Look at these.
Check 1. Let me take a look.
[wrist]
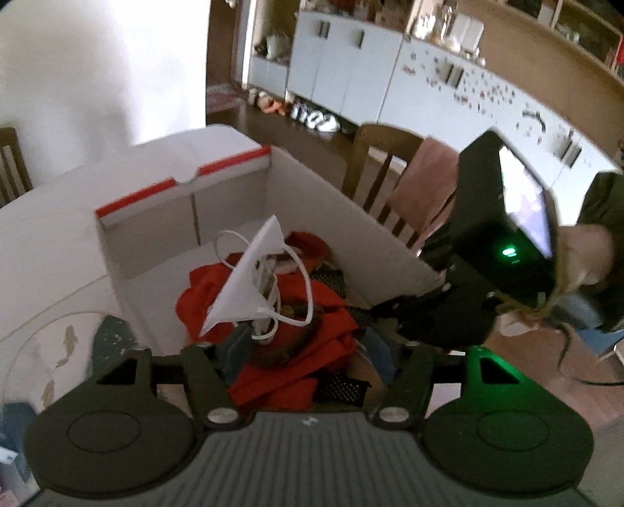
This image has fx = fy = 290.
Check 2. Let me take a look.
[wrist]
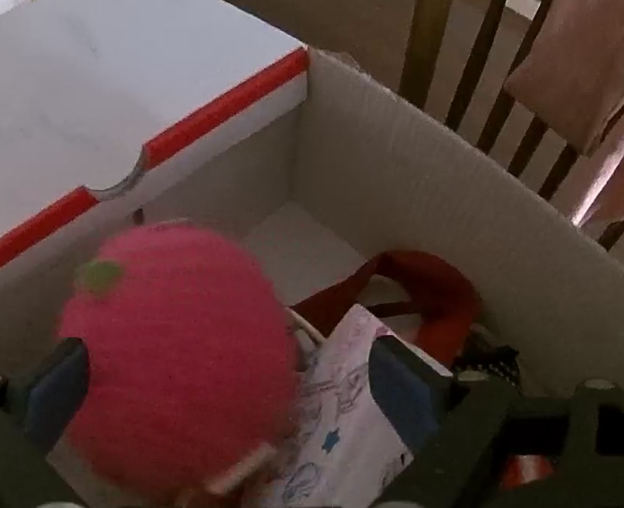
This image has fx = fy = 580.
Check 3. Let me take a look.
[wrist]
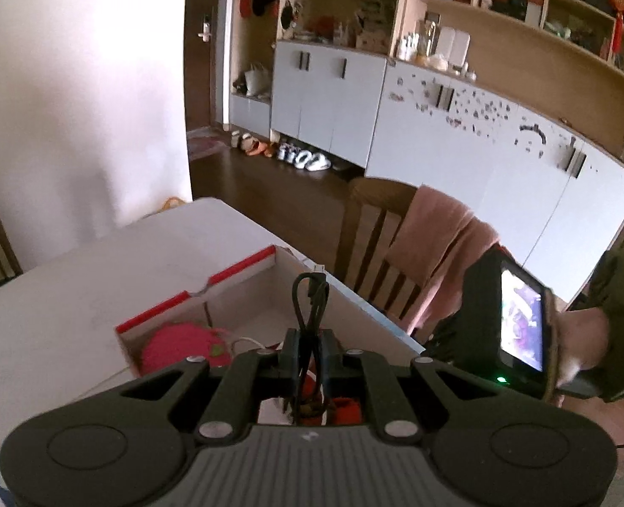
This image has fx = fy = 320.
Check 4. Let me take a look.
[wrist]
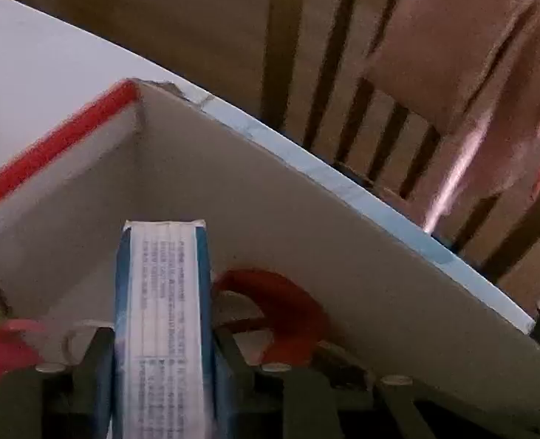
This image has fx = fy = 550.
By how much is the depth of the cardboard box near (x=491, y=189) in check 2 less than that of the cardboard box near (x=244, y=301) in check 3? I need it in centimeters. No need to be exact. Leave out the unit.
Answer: 16
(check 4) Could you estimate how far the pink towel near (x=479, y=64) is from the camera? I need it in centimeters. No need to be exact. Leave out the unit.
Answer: 55
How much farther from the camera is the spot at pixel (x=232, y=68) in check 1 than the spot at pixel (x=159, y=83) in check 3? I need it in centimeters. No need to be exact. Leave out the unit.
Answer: 148
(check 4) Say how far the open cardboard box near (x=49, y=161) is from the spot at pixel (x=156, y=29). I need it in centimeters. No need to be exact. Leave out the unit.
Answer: 147
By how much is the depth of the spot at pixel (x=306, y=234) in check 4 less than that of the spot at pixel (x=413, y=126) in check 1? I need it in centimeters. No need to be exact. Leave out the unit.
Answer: 140
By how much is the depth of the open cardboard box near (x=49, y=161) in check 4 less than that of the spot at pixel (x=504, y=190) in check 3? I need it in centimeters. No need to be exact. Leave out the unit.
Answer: 126
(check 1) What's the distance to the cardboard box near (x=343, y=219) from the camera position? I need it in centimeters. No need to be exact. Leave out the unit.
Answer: 28
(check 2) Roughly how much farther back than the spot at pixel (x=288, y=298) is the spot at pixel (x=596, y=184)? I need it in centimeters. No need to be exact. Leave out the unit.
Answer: 27
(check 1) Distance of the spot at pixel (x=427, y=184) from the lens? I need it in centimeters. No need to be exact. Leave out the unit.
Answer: 61
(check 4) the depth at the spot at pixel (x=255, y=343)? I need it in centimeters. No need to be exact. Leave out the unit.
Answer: 27
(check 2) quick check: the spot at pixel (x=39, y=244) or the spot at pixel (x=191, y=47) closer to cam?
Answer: spot at pixel (x=39, y=244)
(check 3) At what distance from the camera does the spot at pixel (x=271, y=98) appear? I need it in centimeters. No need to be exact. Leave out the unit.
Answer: 231
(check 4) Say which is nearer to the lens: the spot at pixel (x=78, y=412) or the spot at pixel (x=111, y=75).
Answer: spot at pixel (x=78, y=412)
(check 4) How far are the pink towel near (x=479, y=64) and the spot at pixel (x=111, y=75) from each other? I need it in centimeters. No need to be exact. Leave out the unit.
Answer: 39
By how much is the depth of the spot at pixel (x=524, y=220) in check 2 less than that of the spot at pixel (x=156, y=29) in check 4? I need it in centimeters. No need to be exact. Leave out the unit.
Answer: 134
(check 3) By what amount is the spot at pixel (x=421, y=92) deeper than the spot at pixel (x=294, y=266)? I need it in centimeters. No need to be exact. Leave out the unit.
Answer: 118
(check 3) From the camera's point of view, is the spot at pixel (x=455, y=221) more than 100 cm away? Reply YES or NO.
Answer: NO
